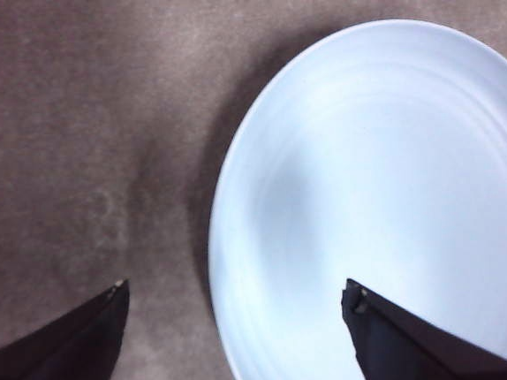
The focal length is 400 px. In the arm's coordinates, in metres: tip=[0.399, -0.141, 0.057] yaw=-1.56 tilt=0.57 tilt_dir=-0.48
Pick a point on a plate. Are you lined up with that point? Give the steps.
Plate: pixel (367, 167)
Where the gripper would land: (217, 302)
Gap right in the image ≈ 0.074 m
Gap up in the image ≈ 0.058 m
Image right, in the arm's axes = (cos(yaw), sin(yaw)) = (cos(-1.56), sin(-1.56)) = (0.011, -1.000)
Image up, in the arm's axes = (-sin(yaw), cos(yaw)) = (1.000, 0.011)
Move = gap right × image right + gap up × image up = 0.074 × (0.011, -1.000) + 0.058 × (1.000, 0.011) = (0.059, -0.073) m
Goal = tip + move = (0.399, -0.141) + (0.059, -0.073) = (0.458, -0.214) m
Length of the move = √(0.059² + (-0.073)²) = 0.094 m
Lined up (within 0.02 m)? 0.094 ≥ 0.02, so no
